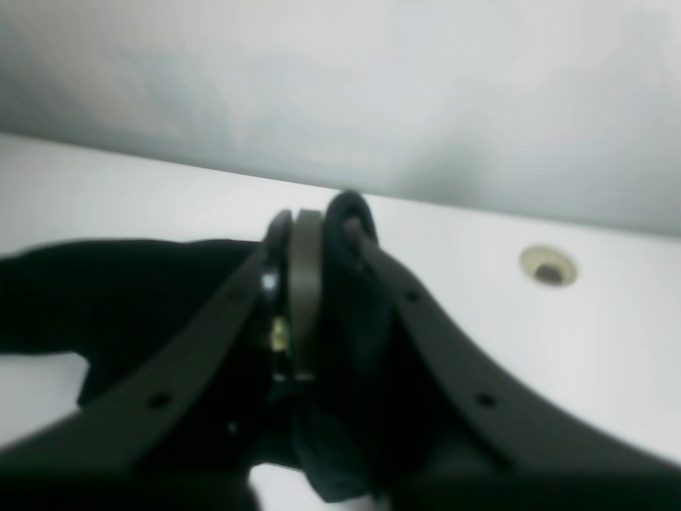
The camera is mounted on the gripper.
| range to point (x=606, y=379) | 40.9 centimetres |
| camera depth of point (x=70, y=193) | 58.6 centimetres |
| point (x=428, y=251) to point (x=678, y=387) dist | 28.3 centimetres |
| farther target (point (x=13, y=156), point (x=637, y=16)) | point (x=13, y=156) |
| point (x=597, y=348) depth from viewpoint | 42.9 centimetres |
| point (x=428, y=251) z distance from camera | 51.3 centimetres |
